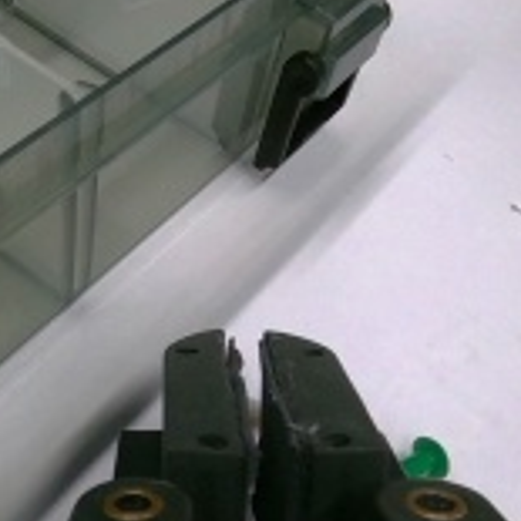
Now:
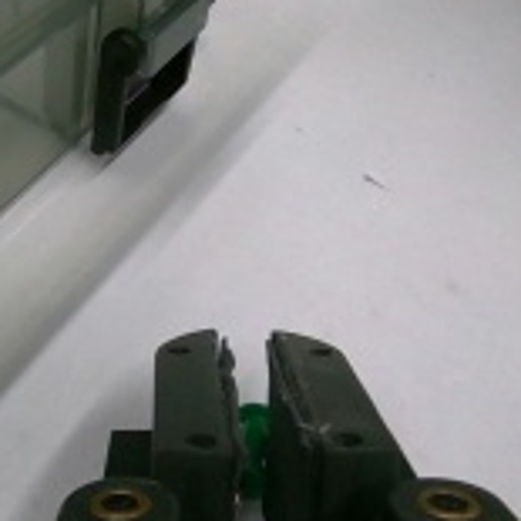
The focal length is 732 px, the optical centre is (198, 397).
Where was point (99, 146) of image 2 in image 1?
[262, 161]
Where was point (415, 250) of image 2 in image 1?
out of view
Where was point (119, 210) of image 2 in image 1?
[275, 222]
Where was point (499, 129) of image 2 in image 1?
out of view
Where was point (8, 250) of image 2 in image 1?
[172, 254]
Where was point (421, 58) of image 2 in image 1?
out of view
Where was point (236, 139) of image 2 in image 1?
[387, 162]
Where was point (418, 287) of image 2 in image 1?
out of view
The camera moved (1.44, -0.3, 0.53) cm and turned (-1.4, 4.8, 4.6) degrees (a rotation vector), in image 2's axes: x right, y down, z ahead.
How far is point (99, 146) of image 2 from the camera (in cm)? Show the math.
In image 1: (262, 161)
Lens distortion: small
Corrected for the turn = (262, 161) rotated by (1.4, -4.8, -4.6) degrees = (181, 140)
Disparity in x = 181 − 99 = 82 px
Pixels from centre = 181 − 198 = -17 px
Depth = (focal length × move right − pixels from centre × move ahead) ÷ disparity = (732 × 1.44 − (-17) × 0.53) ÷ 82 = (1054.08 − (-9.01)) ÷ 82 = 1063.09 ÷ 82 = 13.0 cm
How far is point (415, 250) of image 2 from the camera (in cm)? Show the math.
In image 1: out of view, so can't triangulate
Depth by eye ≈ 14.2 cm
